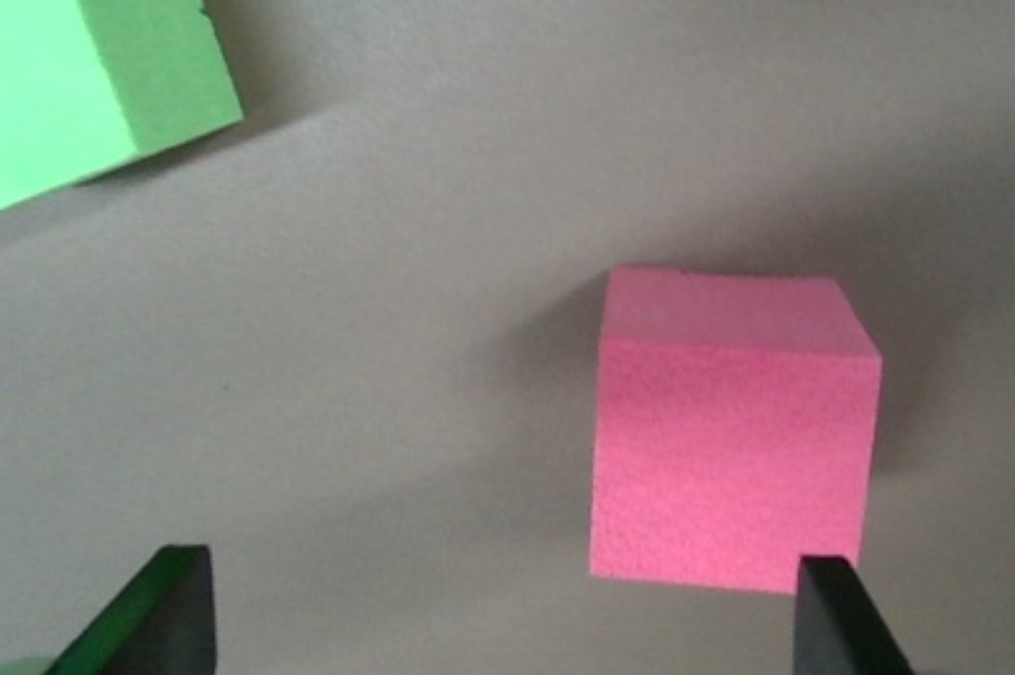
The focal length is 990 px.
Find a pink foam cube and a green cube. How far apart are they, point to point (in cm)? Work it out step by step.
Pink foam cube: at (740, 384), depth: about 21.5 cm
Green cube: at (24, 47), depth: about 20.9 cm
Difference in the image plane: about 16.9 cm
Depth difference = 21.5 - 20.9 = 0.6 cm
Total distance = sqrt(difference in the image plane^2 + depth difference^2) = sqrt(16.9^2 + 0.6^2) = 16.9 cm
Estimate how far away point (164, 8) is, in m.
0.241
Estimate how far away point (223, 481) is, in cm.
29.8
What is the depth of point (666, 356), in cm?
21.5
